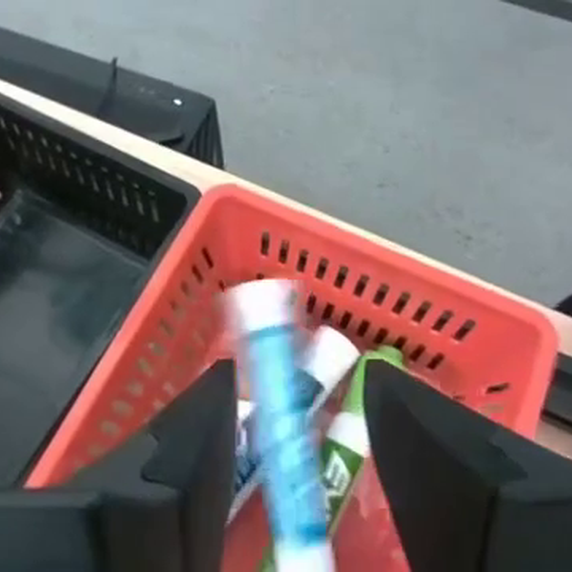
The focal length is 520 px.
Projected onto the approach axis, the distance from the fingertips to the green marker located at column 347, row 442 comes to 3.7 cm.
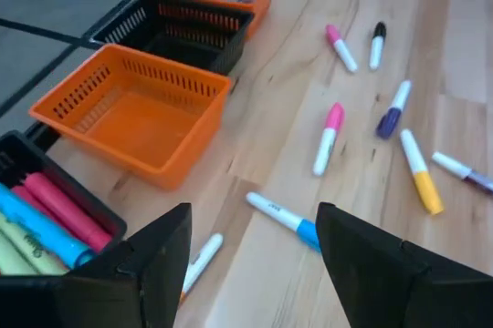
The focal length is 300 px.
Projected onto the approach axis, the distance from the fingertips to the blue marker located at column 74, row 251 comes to 7.5 cm.
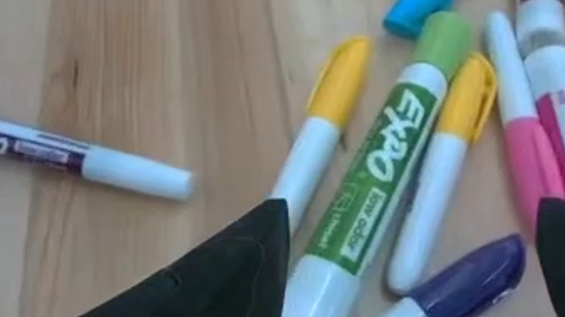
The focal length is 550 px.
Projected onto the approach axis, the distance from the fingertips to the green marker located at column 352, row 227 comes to 3.0 cm.
